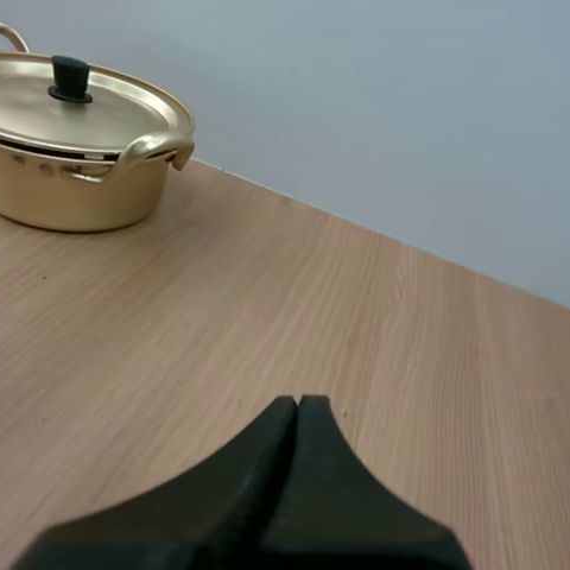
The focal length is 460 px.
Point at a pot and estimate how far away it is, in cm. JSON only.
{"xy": [65, 177], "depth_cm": 28.6}
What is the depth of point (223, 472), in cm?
7.3
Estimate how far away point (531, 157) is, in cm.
41.7
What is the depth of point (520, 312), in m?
0.453
